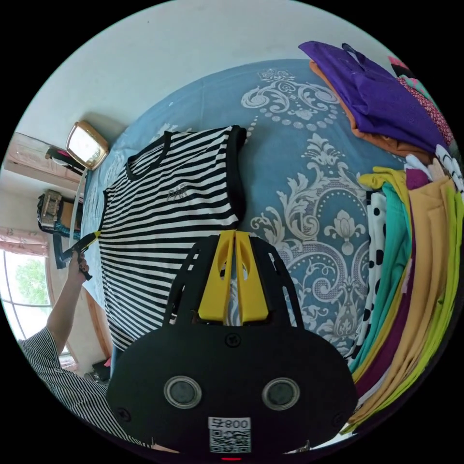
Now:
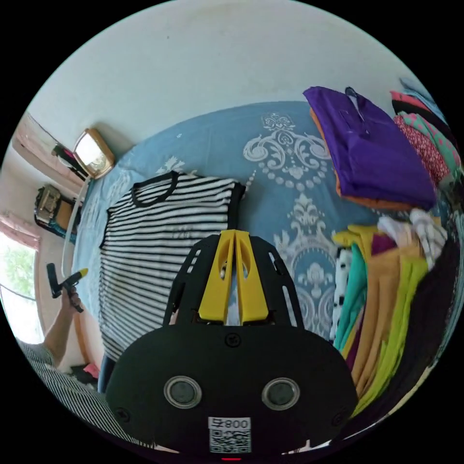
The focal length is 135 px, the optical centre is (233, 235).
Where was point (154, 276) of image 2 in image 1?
[152, 248]
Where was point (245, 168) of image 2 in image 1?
[245, 115]
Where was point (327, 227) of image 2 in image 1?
[350, 169]
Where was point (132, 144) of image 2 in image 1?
[124, 127]
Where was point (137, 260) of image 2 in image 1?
[134, 235]
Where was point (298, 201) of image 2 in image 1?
[312, 140]
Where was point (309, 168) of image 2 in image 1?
[318, 110]
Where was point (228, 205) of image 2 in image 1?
[226, 151]
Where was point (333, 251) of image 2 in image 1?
[362, 195]
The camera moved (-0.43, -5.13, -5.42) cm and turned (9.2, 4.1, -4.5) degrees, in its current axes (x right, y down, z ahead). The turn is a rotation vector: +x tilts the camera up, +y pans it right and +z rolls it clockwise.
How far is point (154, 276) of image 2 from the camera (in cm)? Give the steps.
Match in image 1: (152, 248)
Lens distortion: too large to triangulate
Depth ≈ 32.1 cm
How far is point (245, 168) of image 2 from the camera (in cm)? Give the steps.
Match in image 1: (245, 115)
Lens distortion: too large to triangulate
Depth ≈ 33.6 cm
